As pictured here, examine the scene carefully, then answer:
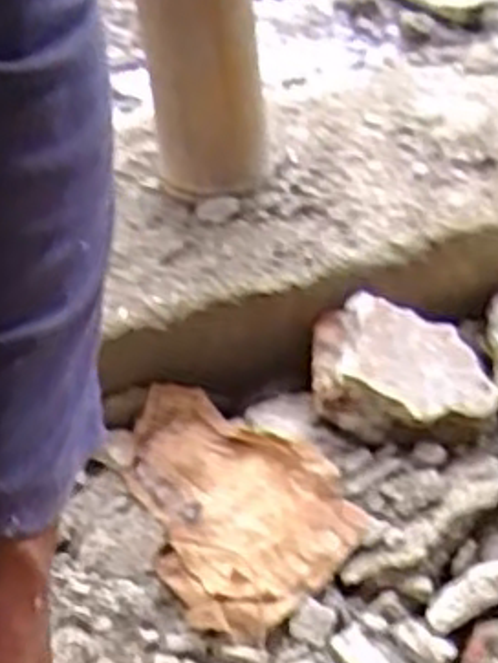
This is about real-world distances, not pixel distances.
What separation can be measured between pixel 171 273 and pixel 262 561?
0.21m

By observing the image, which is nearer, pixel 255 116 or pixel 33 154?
pixel 33 154

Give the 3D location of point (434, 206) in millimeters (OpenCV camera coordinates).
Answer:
(128, -85, 745)

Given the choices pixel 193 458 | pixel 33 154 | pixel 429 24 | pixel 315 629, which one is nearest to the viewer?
pixel 33 154

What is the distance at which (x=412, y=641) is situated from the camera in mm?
577

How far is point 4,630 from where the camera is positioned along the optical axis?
0.31 m

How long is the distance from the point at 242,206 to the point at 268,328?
9.3 centimetres

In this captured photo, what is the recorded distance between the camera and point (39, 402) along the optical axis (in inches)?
12.70

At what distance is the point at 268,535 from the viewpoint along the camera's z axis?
24.78 inches

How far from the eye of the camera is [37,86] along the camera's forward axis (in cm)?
30.8

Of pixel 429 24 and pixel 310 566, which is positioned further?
pixel 429 24

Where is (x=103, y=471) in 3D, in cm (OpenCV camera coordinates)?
(-9.3, 9.0, 69.0)

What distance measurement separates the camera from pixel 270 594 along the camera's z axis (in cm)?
60.2

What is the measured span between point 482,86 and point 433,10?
0.16 meters

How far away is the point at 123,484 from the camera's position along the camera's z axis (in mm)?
676

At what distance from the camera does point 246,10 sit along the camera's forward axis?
0.69 m

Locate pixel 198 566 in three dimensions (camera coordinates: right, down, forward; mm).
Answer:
(-30, 138, 621)

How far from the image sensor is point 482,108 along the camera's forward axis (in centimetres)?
83.2

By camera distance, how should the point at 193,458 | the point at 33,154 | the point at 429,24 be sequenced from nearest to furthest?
the point at 33,154 → the point at 193,458 → the point at 429,24

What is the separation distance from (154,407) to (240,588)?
0.15 meters

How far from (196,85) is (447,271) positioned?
20.4 centimetres

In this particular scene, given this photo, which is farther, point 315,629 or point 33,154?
point 315,629

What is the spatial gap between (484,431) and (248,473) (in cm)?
15.3
